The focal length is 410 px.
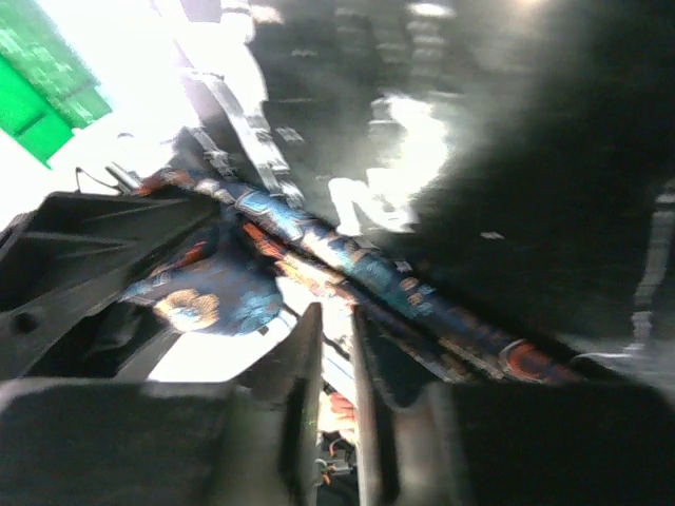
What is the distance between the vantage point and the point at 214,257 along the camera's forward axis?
0.516 feet

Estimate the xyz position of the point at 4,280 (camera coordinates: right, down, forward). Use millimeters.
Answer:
(-129, 9, 156)

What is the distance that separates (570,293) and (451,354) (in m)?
0.045

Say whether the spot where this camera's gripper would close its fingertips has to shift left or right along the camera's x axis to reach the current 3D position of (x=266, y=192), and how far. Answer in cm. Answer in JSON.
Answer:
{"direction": "left", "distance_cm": 2.3}

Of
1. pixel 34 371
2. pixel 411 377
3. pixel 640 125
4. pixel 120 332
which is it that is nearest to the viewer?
pixel 640 125

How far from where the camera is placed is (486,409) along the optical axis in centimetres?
3.3

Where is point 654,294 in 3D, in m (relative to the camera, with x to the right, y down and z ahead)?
(0.039, 0.005, 0.051)

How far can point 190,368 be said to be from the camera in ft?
2.244

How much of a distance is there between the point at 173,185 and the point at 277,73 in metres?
0.120

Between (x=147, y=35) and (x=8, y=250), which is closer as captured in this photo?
(x=147, y=35)

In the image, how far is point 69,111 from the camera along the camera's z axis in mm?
384

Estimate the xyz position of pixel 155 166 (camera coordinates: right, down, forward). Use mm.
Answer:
(-120, -59, 264)

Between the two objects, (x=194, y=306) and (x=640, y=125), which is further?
(x=194, y=306)

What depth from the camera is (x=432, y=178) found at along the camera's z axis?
0.065 m

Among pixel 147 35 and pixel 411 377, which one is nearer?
pixel 411 377

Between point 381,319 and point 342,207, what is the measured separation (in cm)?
4.0

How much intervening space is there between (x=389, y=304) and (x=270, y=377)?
0.043 m

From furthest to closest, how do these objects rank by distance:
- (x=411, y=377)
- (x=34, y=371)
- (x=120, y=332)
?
(x=120, y=332)
(x=34, y=371)
(x=411, y=377)

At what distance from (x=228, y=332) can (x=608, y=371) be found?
14.4 cm

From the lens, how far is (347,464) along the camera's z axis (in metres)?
0.864

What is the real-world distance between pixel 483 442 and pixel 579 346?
5.1 cm

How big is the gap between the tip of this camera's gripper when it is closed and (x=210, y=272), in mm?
51

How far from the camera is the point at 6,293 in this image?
6.13 inches

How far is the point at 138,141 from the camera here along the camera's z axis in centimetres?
23.8

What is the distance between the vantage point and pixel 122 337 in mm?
181

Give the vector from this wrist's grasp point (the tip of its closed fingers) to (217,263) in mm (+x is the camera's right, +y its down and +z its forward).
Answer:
(-45, -17, 7)

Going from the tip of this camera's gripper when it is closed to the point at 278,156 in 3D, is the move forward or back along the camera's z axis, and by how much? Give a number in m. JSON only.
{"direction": "back", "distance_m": 0.046}
